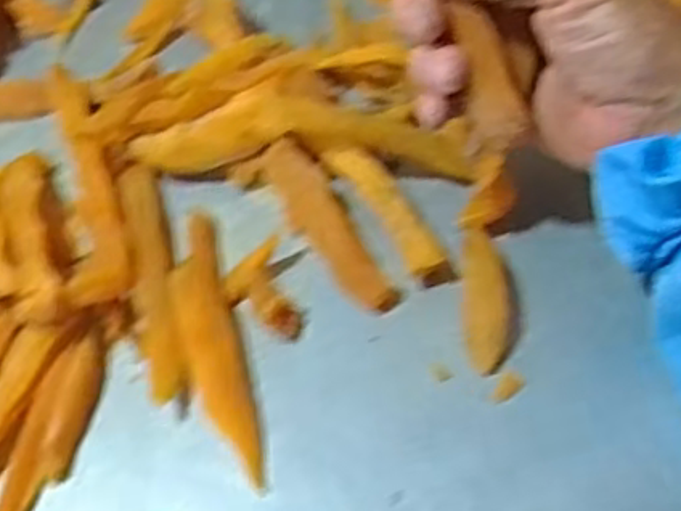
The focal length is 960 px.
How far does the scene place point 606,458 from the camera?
331 mm

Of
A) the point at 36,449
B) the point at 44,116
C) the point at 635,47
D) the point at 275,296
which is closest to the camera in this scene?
the point at 635,47

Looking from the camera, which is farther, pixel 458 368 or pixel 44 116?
pixel 44 116

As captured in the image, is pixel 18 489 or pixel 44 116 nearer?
pixel 18 489

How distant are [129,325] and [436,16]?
0.164 metres

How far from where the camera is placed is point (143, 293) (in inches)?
14.55

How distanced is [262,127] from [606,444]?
0.181 m

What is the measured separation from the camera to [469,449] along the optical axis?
1.101 ft

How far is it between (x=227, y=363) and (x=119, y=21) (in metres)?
0.229

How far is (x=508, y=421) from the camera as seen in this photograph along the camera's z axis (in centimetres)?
34.1

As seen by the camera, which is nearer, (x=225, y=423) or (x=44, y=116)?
(x=225, y=423)

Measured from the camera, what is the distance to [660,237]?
0.320m

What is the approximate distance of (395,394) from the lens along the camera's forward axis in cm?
35.3

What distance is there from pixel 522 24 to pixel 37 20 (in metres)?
0.274

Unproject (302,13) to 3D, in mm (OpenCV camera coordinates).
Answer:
(-19, -122, 483)

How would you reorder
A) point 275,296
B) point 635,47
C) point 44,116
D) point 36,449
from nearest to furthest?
point 635,47
point 36,449
point 275,296
point 44,116

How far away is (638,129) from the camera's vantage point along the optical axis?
0.326 metres

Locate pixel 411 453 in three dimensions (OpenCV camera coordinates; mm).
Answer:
(25, 69, 338)

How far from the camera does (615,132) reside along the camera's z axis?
13.05 inches

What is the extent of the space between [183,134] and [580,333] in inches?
7.17

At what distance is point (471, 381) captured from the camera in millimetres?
352

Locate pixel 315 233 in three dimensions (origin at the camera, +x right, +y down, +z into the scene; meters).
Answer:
(-0.010, -0.009, 0.387)

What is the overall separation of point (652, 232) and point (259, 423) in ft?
0.496
